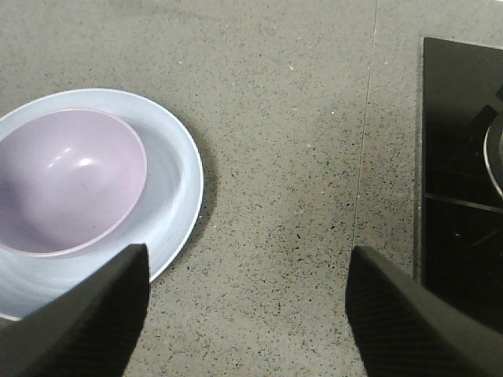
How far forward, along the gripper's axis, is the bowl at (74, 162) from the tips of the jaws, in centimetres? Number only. 24.6
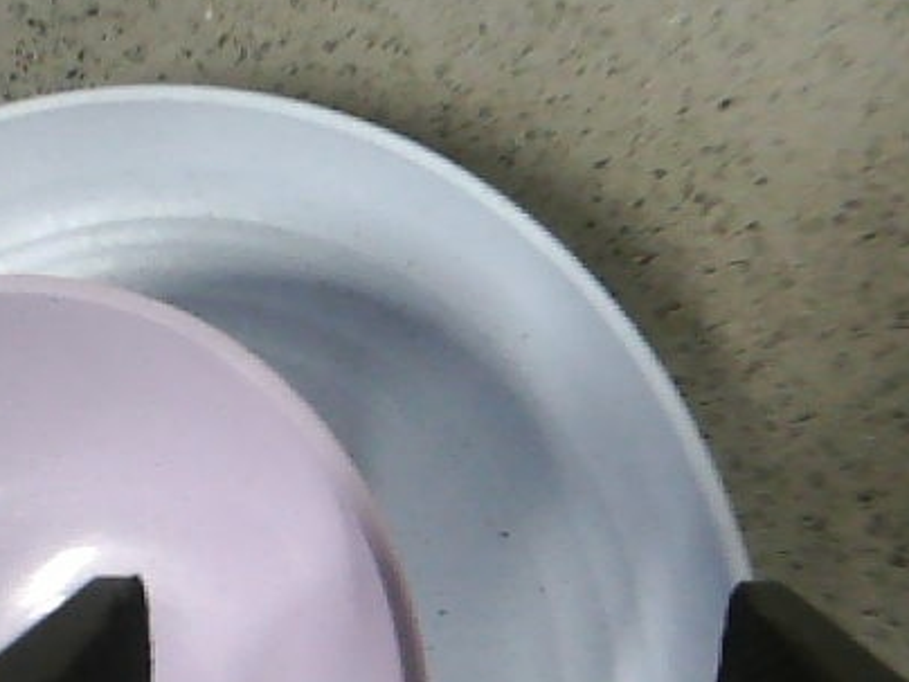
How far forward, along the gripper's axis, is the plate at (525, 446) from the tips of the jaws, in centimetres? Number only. 6.6
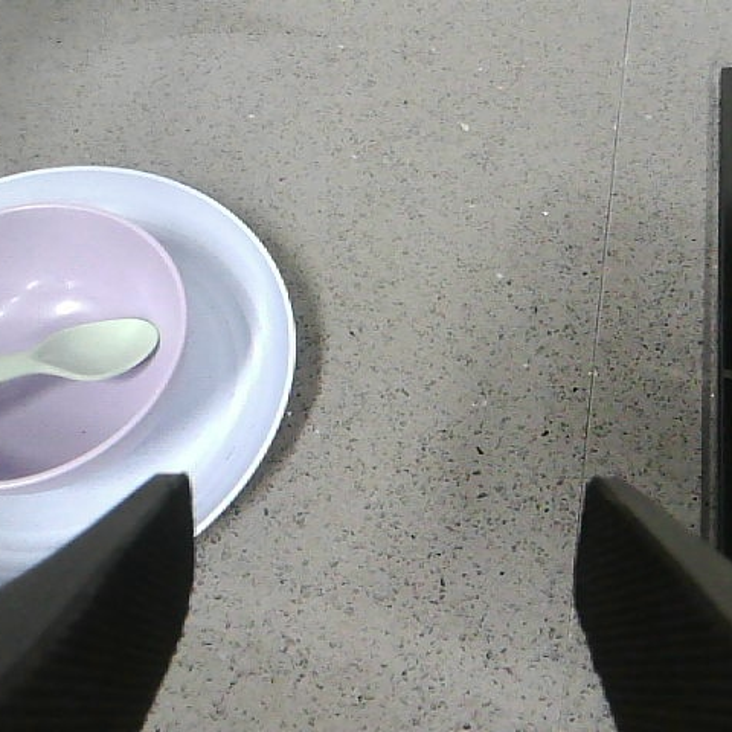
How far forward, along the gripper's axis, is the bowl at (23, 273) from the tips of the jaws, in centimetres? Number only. 24.9
